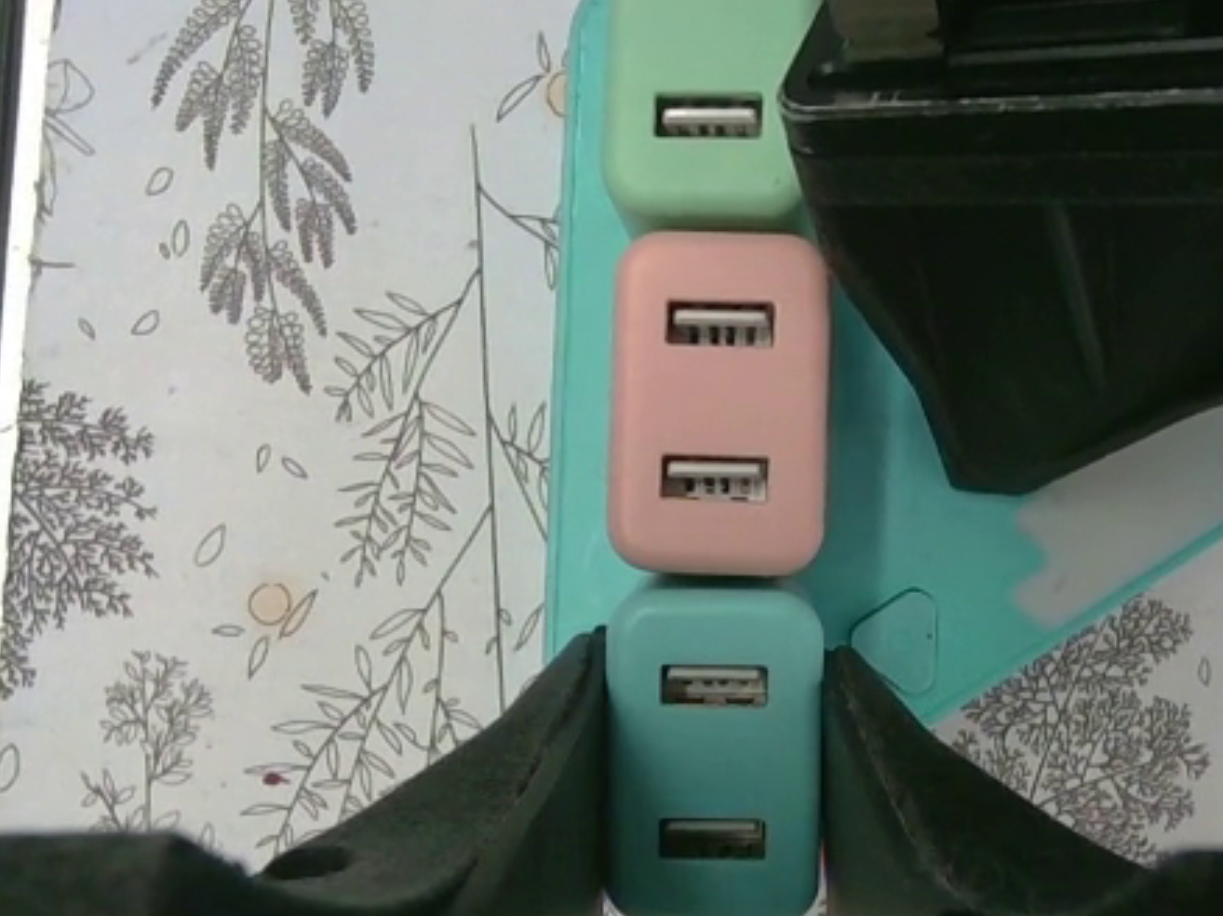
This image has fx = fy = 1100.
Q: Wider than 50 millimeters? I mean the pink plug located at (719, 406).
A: nope
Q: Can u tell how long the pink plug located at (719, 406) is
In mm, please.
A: Looks like 39 millimeters.
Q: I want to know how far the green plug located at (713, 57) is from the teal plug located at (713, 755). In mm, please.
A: Close to 81 millimeters.
